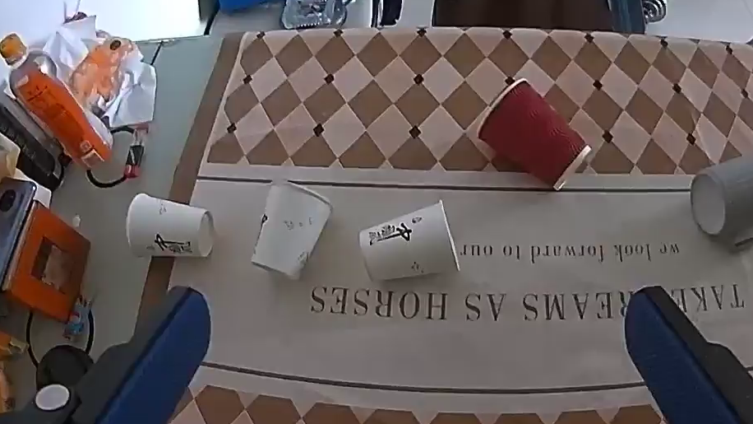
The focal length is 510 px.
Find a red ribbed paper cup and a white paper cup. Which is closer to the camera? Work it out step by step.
Red ribbed paper cup: at (523, 128), depth ≈ 54.5 cm
White paper cup: at (408, 246), depth ≈ 48.4 cm
Depths: 48.4 < 54.5
Answer: white paper cup
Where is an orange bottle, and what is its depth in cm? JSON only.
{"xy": [34, 79], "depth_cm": 47.7}
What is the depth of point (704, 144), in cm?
59.8
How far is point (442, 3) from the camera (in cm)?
125.3
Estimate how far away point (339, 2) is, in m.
1.21
